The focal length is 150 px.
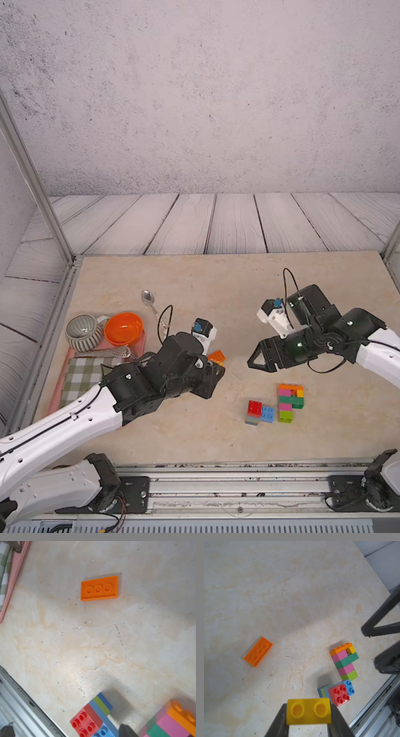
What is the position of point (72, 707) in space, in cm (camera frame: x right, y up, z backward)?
(-5.2, -12.5, -29.3)

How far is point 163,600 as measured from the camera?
9.63 inches

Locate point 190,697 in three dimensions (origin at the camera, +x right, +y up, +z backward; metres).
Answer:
(0.120, -0.074, -0.234)

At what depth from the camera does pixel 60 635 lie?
0.996ft

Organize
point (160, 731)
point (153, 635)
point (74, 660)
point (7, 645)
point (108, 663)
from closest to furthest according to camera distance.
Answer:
point (160, 731)
point (153, 635)
point (108, 663)
point (74, 660)
point (7, 645)

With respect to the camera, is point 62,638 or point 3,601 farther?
point 3,601

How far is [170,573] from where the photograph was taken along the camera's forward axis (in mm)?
243

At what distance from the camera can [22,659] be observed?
338 millimetres

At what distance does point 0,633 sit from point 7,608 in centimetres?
6.6

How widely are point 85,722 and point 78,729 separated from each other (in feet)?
0.051

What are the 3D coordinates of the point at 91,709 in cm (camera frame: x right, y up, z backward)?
(-1.1, -9.3, -21.6)

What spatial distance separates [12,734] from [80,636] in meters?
0.216

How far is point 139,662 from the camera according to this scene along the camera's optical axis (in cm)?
25.5

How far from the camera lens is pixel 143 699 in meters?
0.252

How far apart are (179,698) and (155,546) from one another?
20.5 centimetres

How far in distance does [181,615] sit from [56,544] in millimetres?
259

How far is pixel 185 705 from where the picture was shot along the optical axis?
0.235 meters

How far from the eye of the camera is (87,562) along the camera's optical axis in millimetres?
285

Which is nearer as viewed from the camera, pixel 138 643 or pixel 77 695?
pixel 138 643

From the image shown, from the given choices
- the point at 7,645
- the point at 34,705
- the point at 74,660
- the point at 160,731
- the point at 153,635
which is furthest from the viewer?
the point at 7,645

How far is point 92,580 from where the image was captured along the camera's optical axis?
0.877ft

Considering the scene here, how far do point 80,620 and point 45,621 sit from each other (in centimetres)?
8.3
